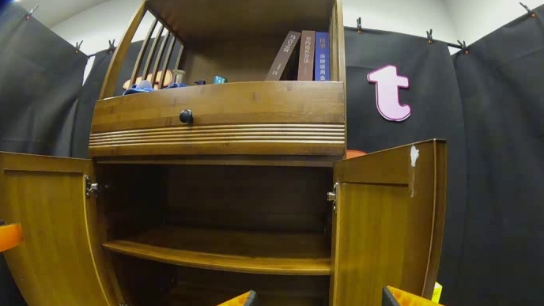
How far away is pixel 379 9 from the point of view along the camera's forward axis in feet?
4.844

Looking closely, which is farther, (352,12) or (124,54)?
(352,12)

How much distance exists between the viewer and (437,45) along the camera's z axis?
1037mm

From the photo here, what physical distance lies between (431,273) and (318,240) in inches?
21.14

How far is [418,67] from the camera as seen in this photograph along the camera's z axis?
1019mm

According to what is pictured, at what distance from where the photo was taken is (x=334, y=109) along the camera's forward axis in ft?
1.429

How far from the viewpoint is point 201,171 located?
2.901ft

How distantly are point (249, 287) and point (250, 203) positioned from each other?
0.371m

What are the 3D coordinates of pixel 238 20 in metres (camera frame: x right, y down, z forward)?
(-0.139, -0.533, 0.777)

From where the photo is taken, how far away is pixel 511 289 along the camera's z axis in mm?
479

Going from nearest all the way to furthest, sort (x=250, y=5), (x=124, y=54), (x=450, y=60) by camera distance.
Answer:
(x=124, y=54), (x=250, y=5), (x=450, y=60)

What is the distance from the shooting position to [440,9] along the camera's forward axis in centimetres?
147.9

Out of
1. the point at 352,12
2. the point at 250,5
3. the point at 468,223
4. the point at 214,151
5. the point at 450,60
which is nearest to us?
the point at 214,151

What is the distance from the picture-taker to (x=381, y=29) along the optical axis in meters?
1.100

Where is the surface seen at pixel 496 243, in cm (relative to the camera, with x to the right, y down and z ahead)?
(88.6, 40.2, 64.6)

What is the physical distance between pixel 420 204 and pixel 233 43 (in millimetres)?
982

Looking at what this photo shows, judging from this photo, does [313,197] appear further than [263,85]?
Yes

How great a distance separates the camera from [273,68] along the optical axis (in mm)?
691

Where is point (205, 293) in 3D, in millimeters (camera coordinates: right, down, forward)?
(-268, 570, 772)

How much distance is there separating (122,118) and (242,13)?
21.73 inches

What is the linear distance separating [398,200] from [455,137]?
1.043 meters

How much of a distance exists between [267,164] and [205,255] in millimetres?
279

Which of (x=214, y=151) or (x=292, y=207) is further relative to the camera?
(x=292, y=207)
